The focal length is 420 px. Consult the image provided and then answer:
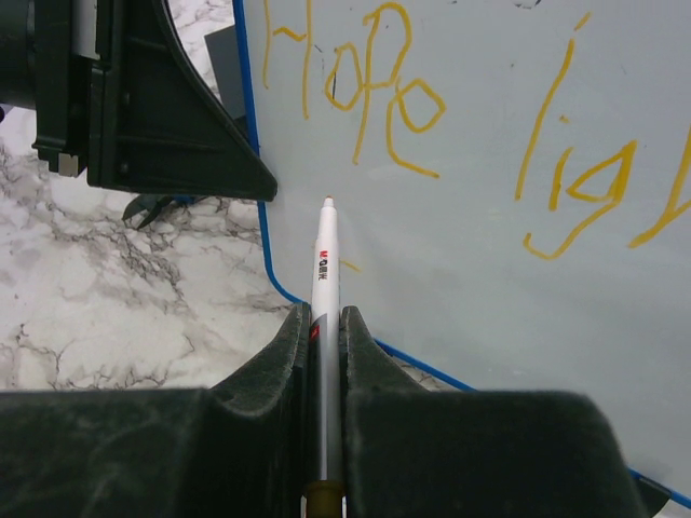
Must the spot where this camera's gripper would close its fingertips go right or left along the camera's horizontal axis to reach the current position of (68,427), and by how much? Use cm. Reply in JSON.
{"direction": "left", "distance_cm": 1.6}

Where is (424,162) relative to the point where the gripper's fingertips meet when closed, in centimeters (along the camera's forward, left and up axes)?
(2.0, -3.6, 5.9)

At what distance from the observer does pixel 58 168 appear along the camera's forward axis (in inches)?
6.57

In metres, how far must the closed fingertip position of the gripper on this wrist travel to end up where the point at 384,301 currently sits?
0.083

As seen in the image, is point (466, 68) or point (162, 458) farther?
point (466, 68)

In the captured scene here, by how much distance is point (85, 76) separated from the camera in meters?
0.166

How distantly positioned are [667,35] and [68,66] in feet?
0.637

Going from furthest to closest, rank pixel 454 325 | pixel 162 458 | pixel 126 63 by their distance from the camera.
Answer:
pixel 454 325, pixel 126 63, pixel 162 458

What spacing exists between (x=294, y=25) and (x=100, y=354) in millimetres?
267

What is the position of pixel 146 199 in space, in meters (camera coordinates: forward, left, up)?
(0.358, 0.173, 0.054)

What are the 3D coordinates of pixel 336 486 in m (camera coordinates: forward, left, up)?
(0.086, 0.003, -0.046)

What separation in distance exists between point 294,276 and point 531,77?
0.582ft

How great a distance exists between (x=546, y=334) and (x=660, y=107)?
0.096 metres

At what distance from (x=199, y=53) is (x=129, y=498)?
55.5cm

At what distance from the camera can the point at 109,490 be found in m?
0.030

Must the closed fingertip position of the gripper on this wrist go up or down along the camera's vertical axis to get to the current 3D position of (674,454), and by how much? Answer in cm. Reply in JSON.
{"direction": "down", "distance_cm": 6.0}

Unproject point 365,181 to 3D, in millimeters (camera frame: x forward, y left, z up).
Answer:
(193, -8, 37)

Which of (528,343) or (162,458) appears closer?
(162,458)

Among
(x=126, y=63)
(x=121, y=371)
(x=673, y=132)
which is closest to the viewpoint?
(x=673, y=132)

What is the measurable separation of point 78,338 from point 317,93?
0.886 ft

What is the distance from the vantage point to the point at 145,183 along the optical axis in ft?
0.636

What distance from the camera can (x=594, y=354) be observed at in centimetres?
16.9

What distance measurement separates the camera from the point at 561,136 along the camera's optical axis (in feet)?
0.439

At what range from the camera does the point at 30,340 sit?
1.072 ft

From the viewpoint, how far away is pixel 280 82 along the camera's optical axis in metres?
0.194

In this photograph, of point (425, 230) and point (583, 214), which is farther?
point (425, 230)

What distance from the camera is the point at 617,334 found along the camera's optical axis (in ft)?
0.519
